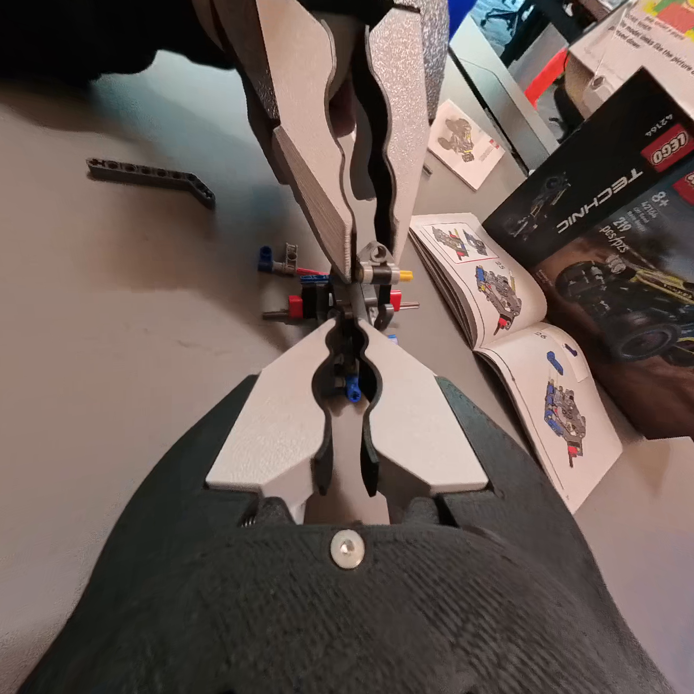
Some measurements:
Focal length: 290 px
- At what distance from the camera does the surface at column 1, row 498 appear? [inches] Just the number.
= 4.3
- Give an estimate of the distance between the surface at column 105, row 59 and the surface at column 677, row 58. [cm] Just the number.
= 47.4
